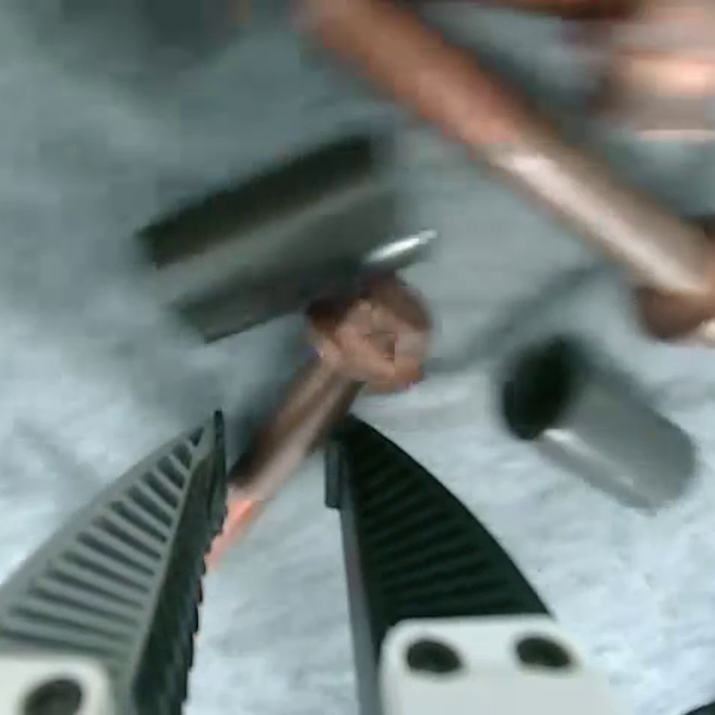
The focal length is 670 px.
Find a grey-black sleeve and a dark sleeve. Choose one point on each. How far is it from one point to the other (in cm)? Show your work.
Grey-black sleeve: at (589, 423), depth ≈ 12.1 cm
Dark sleeve: at (268, 246), depth ≈ 10.0 cm
Offset across the image ≈ 6.3 cm
Depth offset = 12.1 - 10.0 = 2.1 cm
Total distance = √(offset across the image² + depth offset²) = √(6.3² + 2.1²) = 6.6 cm
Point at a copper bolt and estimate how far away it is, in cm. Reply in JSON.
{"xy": [344, 356], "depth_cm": 11.3}
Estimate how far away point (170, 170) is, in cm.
9.9
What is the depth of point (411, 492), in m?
0.108
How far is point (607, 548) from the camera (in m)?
0.160
